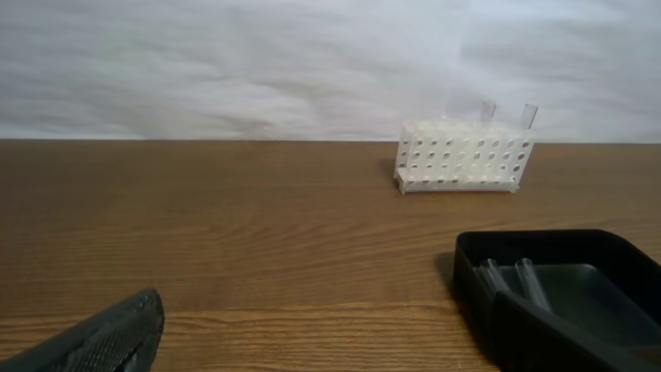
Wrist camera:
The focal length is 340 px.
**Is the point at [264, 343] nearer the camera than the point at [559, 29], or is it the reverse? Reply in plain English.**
The point at [264, 343] is closer.

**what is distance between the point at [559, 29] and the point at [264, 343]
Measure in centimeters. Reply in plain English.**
About 66.6 cm apart.

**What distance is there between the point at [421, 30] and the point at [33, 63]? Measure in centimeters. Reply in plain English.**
roughly 63.2 cm

